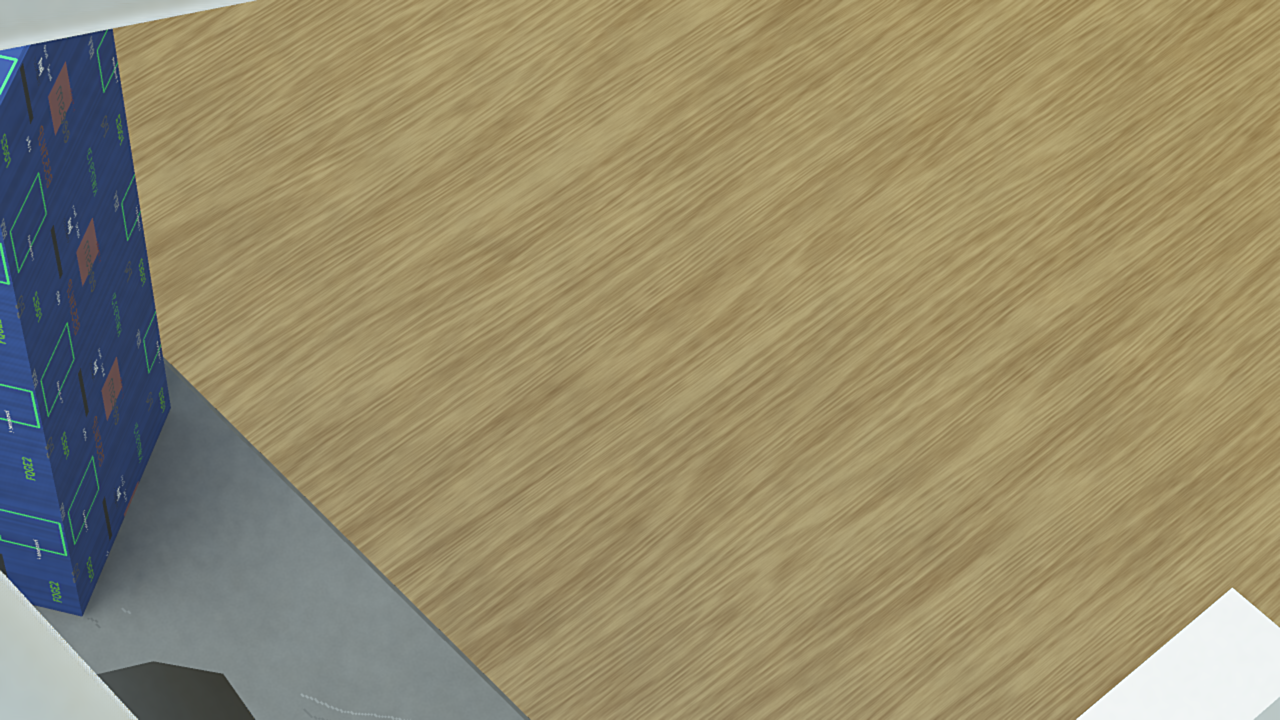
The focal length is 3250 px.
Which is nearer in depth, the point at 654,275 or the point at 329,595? point at 329,595
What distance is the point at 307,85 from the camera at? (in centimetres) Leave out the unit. 215
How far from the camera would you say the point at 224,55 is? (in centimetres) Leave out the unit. 217
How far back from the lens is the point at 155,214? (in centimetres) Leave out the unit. 209
